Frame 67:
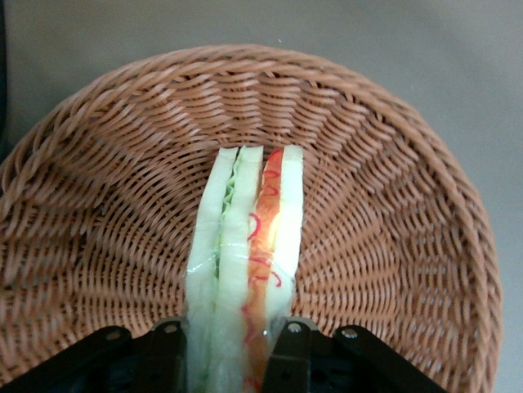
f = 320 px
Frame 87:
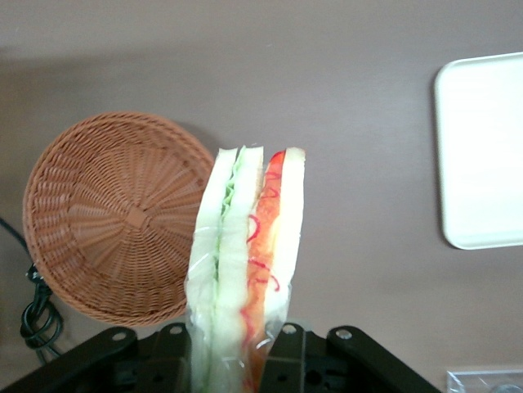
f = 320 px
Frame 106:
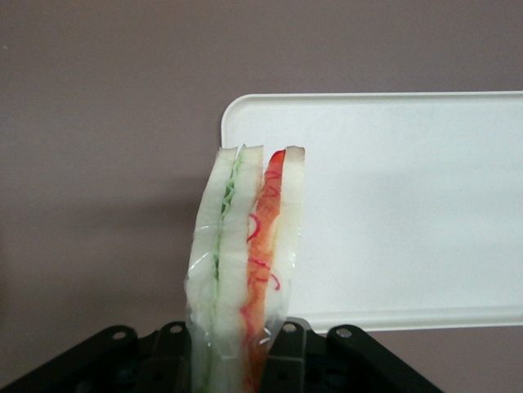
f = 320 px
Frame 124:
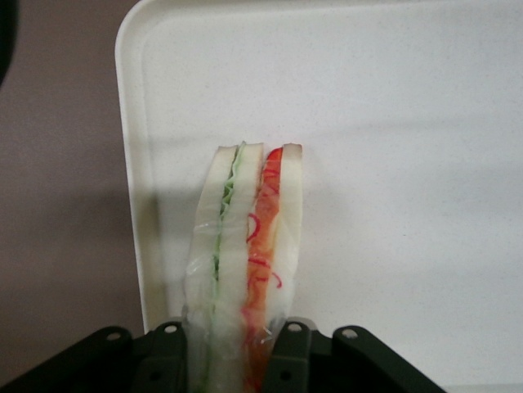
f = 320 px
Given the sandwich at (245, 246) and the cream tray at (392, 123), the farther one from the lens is the cream tray.
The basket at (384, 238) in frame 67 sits 8.5 inches from the camera.
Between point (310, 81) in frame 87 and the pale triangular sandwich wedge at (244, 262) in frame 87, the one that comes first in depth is the pale triangular sandwich wedge at (244, 262) in frame 87.
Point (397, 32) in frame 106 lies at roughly 13.3 inches from the camera.
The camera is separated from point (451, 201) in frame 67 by 7.0 inches.
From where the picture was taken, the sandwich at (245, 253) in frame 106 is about 5.1 inches away.
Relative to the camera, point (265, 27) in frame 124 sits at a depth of 7.2 inches.
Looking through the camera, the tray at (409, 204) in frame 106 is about 14.1 inches away.
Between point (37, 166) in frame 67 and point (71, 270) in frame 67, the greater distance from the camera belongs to point (71, 270) in frame 67.
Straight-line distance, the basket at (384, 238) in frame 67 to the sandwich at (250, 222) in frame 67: 4.6 inches.
